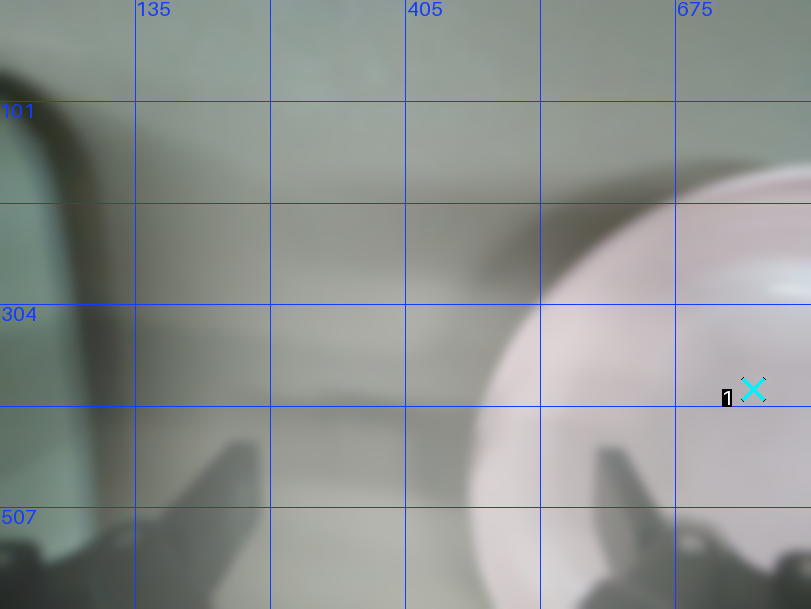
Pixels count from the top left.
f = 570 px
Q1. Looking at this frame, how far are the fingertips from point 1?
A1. 0.112 m.

